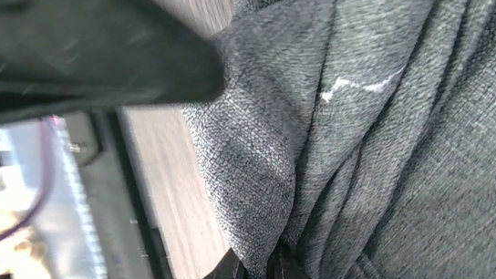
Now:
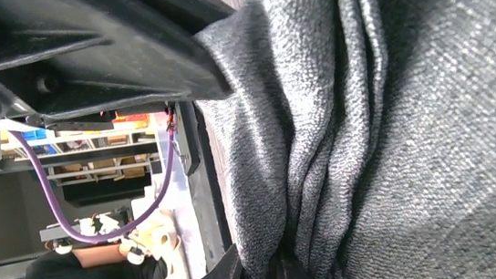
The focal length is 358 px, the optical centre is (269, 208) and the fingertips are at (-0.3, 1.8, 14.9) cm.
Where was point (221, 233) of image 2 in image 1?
[141, 234]
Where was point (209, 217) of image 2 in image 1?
[116, 216]
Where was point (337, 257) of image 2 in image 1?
[369, 242]
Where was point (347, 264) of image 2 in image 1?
[379, 248]
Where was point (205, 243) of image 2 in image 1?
[107, 247]
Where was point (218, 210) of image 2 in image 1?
[137, 207]
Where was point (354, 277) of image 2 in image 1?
[391, 258]
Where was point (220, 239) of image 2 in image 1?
[137, 241]
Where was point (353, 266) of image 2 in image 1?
[389, 248]
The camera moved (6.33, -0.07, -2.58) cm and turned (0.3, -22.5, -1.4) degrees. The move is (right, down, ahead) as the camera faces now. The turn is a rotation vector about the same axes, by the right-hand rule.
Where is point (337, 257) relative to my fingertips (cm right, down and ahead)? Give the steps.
Match in image 1: (369, 242)
Lens distortion: small
Without the rotation = (369, 242) rotated by (-0.3, 22.5, 1.4) degrees = (549, 257)
Shift in x = 549 - 337 = 212 px
Pixels from centre = 549 - 269 = 280 px
Depth = (focal length · move right - pixels from centre · move ahead) / shift = (358 · 6.33 - 280 · (-2.58)) / 212 = (2266.14 - (-722.4)) / 212 = 2988.54 / 212 = 14.1 cm
Right of the camera = (x - centre x) · depth / focal length = (337 - 269) · 14.1 / 358 = 2.7 cm
Down from the camera = (y - centre y) · depth / focal length = (257 - 208) · 14.1 / 358 = 1.9 cm
From the fingertips = (right, down, depth) - fingertips = (2.7, 1.9, 14.1) - (-0.3, 1.8, 14.9) = (3.0, 0.1, -0.8) cm
Between the fingers? maybe
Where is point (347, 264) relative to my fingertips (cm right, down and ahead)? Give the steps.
Match in image 1: (379, 248)
Lens distortion: small
Without the rotation = (379, 248) rotated by (-0.3, 22.5, 1.4) degrees = (564, 265)
Shift in x = 564 - 347 = 217 px
Pixels from centre = 564 - 269 = 295 px
Depth = (focal length · move right - pixels from centre · move ahead) / shift = (358 · 6.33 - 295 · (-2.58)) / 217 = (2266.14 - (-761.1)) / 217 = 3027.24 / 217 = 14.0 cm
Right of the camera = (x - centre x) · depth / focal length = (347 - 269) · 14.0 / 358 = 3.1 cm
Down from the camera = (y - centre y) · depth / focal length = (264 - 208) · 14.0 / 358 = 2.2 cm
From the fingertips = (right, down, depth) - fingertips = (3.1, 2.2, 14.0) - (-0.3, 1.8, 14.9) = (3.4, 0.4, -0.9) cm
Between the fingers? maybe
